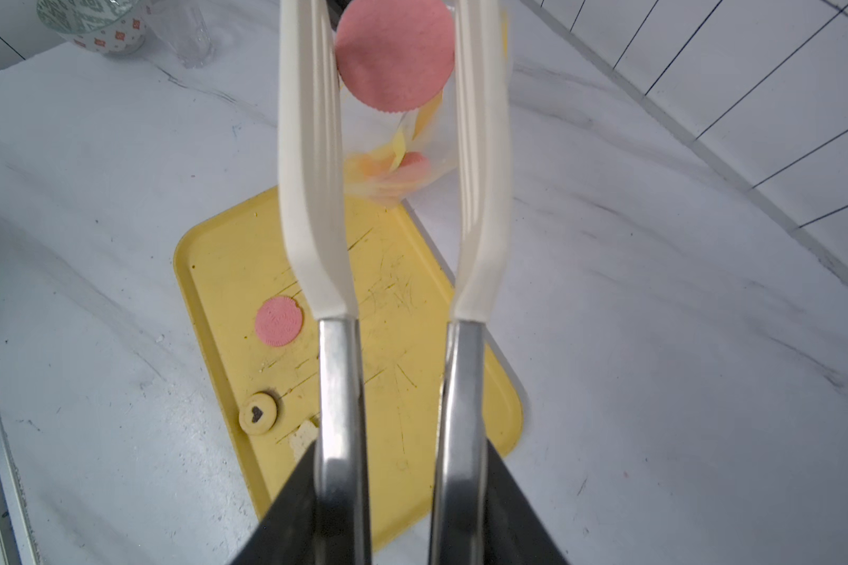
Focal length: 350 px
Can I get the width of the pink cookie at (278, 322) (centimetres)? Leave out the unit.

4.4

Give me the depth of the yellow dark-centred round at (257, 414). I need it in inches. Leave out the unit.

11.5

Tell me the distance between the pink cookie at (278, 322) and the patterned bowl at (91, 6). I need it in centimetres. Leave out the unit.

46.1

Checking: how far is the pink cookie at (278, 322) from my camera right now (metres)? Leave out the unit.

0.324

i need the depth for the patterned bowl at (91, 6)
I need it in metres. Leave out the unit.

0.443

